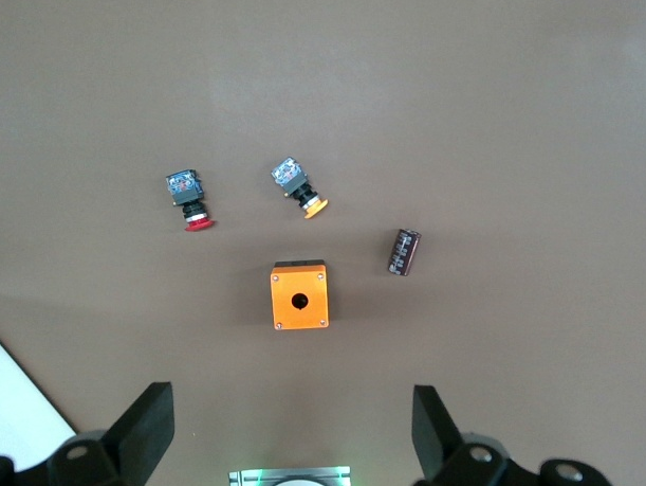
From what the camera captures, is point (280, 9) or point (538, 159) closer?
point (280, 9)

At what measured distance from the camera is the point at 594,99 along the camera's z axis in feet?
1.79

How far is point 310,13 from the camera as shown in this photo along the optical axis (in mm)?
516

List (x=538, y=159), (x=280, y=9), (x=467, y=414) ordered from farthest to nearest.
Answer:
(x=467, y=414), (x=538, y=159), (x=280, y=9)

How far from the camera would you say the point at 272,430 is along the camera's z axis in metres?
0.64

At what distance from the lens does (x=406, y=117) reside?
54.6cm

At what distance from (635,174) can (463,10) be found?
33.2 centimetres

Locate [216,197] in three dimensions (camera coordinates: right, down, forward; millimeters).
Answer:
(-147, -63, 564)

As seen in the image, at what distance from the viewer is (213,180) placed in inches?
22.01

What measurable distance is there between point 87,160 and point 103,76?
11.1 cm

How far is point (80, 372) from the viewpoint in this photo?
2.020ft

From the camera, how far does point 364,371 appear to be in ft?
2.05

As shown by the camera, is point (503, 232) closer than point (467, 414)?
Yes

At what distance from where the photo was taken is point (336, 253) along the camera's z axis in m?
0.58

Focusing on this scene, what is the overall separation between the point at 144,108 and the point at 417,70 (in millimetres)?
361

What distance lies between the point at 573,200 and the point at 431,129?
22.9 cm

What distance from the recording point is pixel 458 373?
2.061ft

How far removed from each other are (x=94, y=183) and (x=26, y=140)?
0.10 m

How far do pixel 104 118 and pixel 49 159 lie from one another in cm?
9.6

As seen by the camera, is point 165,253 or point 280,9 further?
point 165,253

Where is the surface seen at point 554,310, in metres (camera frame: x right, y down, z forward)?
(0.348, 0.102, 0.609)

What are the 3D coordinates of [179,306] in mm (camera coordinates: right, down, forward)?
(-210, 93, 597)

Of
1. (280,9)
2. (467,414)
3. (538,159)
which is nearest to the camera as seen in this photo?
(280,9)
